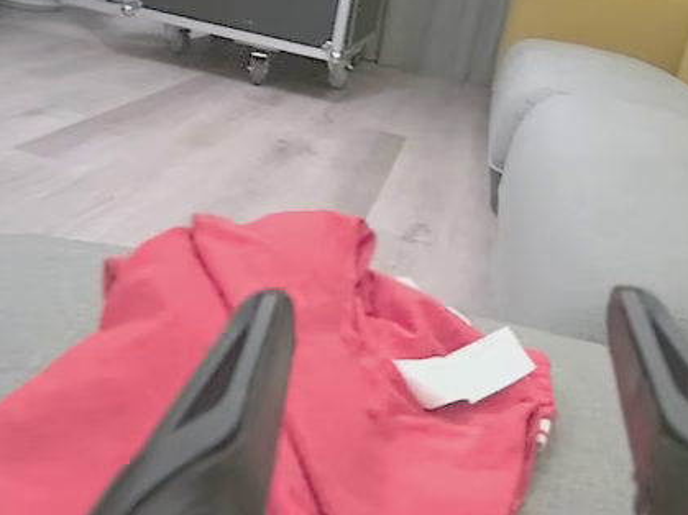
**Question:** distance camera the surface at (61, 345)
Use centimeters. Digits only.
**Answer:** 37.4

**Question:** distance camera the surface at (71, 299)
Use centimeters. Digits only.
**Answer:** 42.3

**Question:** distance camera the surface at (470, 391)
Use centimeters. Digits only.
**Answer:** 34.7

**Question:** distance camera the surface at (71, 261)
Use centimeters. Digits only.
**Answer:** 47.1

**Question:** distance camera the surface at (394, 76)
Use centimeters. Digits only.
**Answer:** 332.8

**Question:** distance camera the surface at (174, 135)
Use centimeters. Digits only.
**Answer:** 200.8

